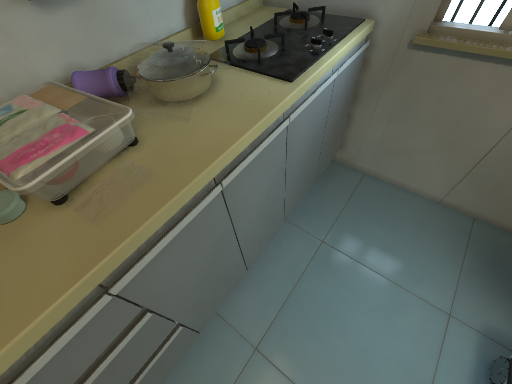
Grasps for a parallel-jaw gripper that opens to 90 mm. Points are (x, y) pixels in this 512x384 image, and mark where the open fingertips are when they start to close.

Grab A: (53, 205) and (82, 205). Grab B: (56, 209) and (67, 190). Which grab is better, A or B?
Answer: B

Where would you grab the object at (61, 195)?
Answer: [[48, 208], [72, 190]]

